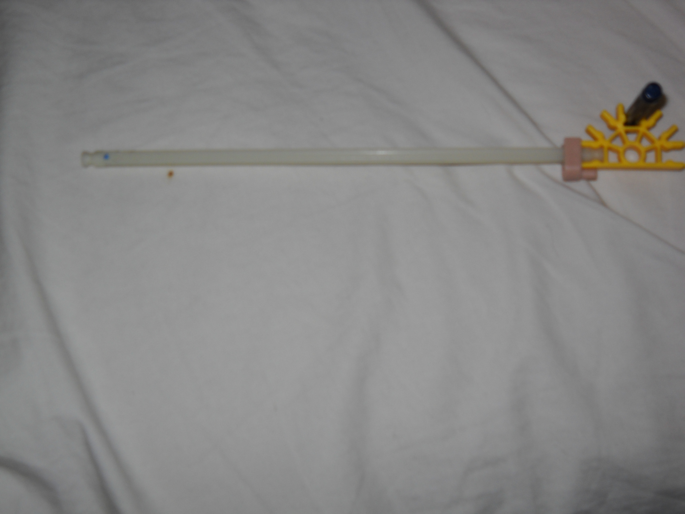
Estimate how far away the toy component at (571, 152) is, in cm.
41.4
